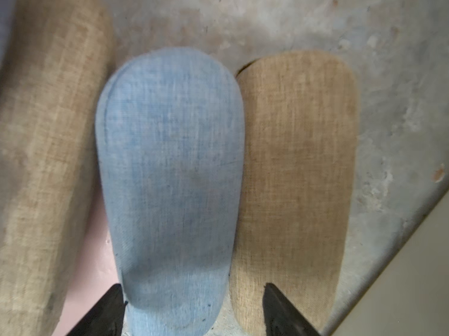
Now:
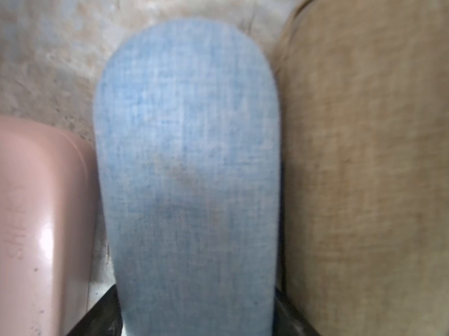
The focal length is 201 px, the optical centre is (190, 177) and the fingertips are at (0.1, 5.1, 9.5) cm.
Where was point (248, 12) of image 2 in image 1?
[288, 44]
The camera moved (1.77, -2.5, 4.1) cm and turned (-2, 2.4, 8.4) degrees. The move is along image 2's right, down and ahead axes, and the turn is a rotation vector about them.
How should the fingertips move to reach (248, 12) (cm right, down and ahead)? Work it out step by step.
Same point in image 1: (288, 44)
Lens distortion: small, but non-square pixels can throw off triangulation
Estimated depth ~ 8.3 cm
Right of the camera ~ 2.4 cm
Down from the camera ~ -6.4 cm
Offset = (right, down, depth) - fingertips = (2.4, -6.4, 8.3) - (0.1, 5.1, 9.5) = (2.3, -11.5, -1.2) cm
Would the fingertips close on that exact spot? no
